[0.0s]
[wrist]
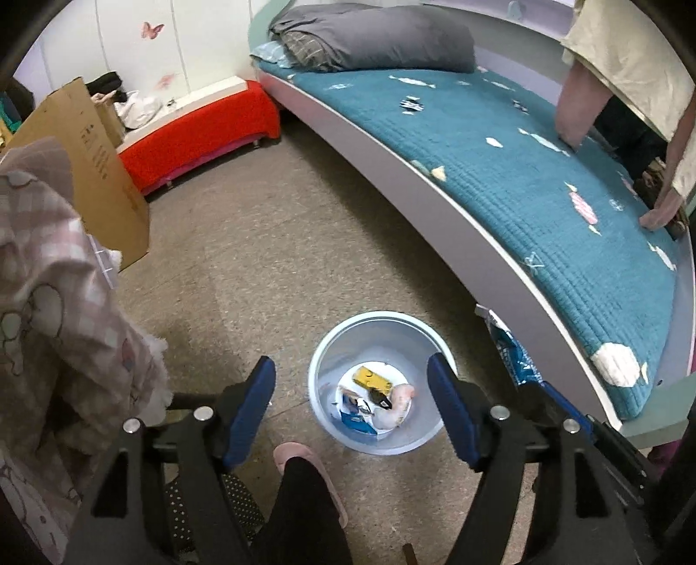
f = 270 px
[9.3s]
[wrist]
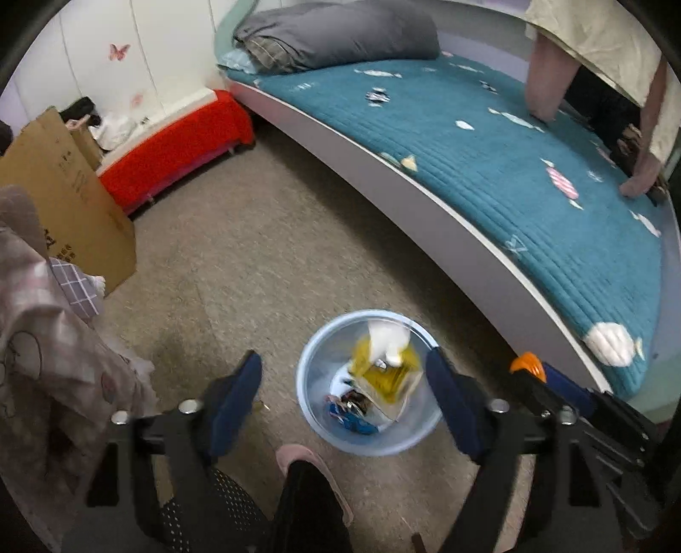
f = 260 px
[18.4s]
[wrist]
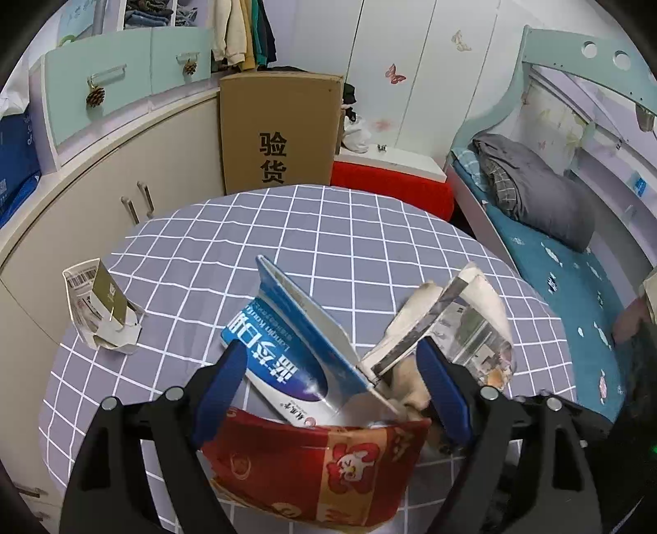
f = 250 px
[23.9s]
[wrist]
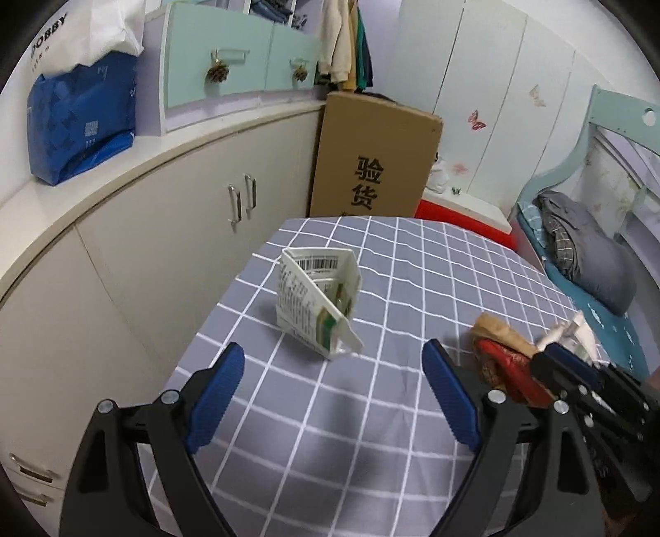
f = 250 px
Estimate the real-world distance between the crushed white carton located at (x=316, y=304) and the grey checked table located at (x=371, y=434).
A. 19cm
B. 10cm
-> B.
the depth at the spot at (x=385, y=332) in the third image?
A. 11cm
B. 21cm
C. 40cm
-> B.
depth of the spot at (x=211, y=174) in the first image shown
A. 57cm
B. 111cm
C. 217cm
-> B.
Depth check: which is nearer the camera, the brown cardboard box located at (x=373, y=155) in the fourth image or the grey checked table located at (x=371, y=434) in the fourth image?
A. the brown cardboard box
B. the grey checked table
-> B.
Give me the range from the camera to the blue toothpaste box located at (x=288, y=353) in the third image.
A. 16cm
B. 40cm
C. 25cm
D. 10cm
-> A.
